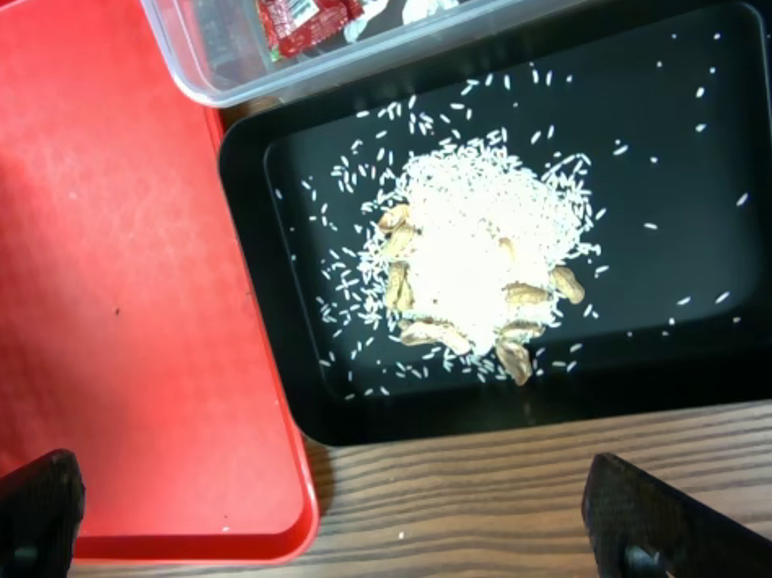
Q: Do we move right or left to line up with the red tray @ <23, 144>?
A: Left.
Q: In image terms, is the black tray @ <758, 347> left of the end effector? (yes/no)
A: No.
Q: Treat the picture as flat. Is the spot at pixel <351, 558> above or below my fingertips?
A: Below.
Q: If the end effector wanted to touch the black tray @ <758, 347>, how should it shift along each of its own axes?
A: 8.5 inches right; 2.7 inches down; 6.2 inches forward.
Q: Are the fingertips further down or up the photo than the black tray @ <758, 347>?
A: Down.
